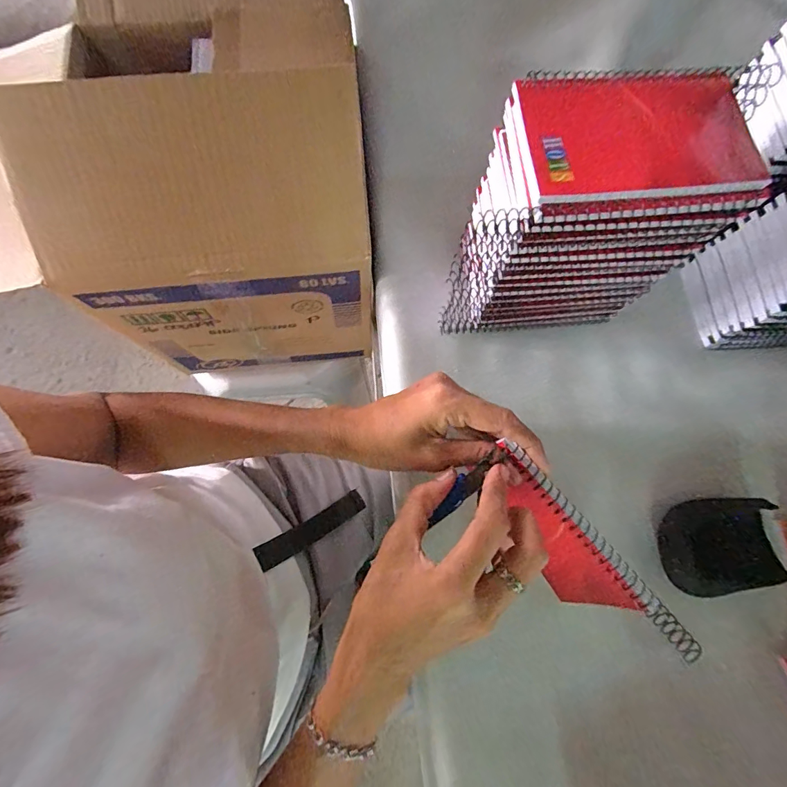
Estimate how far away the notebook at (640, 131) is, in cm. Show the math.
Opposite edges: (517, 142), (747, 129)
Physical size ≈ 13.8 cm
Apparent size = √((747 − 517)² + (142 − 129)²) = 230 px
Focal length ≈ 420 px
Depth = focal length × physical size / apparent size = 420 × 13.8 / 230 = 25.2 cm
